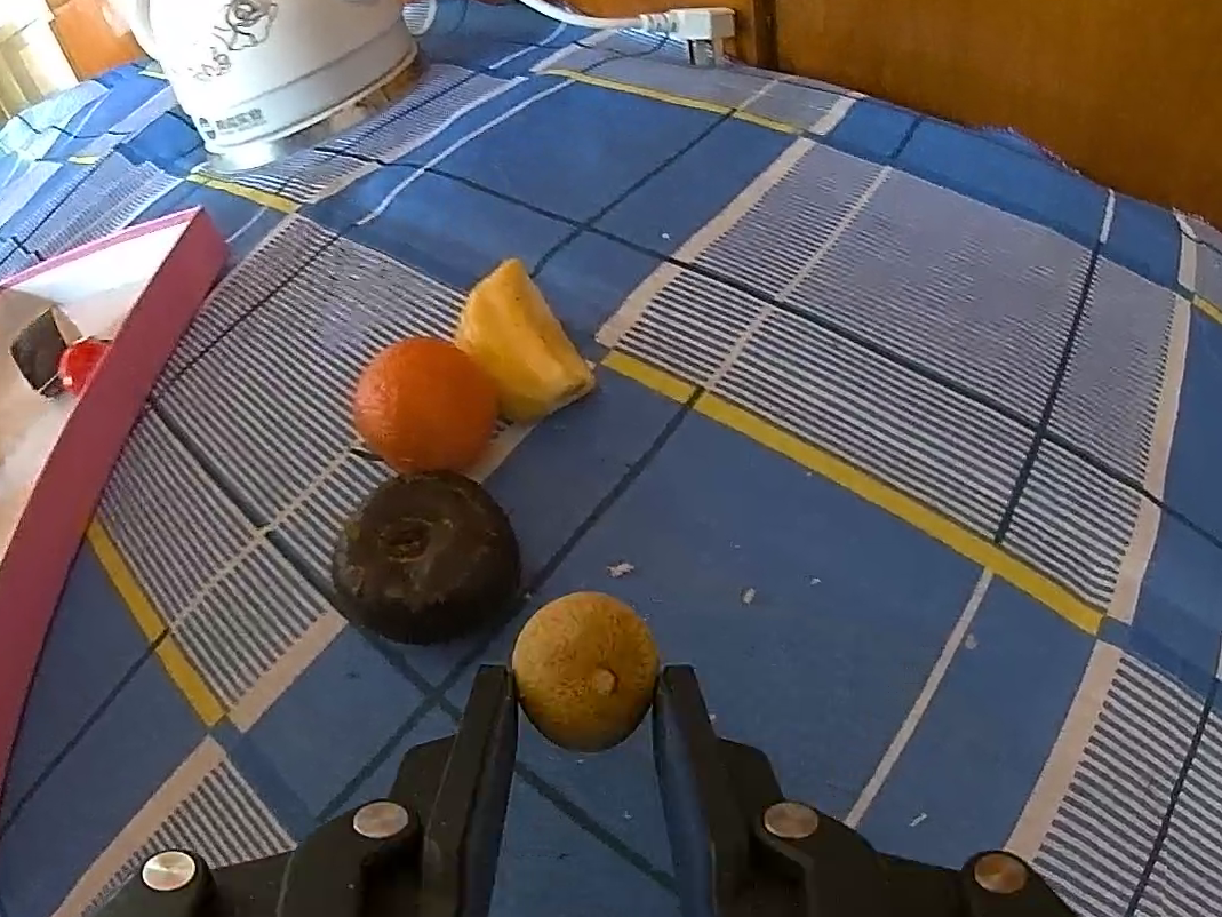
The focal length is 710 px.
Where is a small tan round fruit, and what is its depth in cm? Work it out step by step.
Location: (584, 669)
Edge pixels: (552, 600), (622, 741)
Apparent span = √((622 - 552)² + (741 - 600)²) = 157 px
Real span ≈ 2.7 cm
Distance from the camera = focal length × real span / apparent span = 710 × 2.7 / 157 = 12.2 cm
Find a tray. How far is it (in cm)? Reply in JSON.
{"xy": [16, 569], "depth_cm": 17.1}
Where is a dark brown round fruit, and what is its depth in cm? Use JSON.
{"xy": [424, 558], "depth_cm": 15.9}
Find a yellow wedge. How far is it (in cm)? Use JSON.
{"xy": [521, 341], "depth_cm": 19.1}
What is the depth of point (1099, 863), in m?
0.11
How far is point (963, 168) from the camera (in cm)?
24.2
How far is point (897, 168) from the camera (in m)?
0.25
